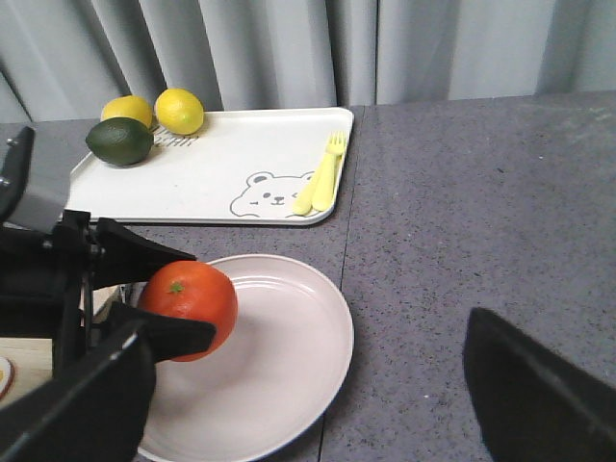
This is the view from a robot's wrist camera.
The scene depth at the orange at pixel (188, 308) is 32 cm.
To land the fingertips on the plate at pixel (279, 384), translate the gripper 2 cm left, 18 cm down and 20 cm forward.
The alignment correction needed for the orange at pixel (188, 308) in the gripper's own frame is 8 cm left and 10 cm down.
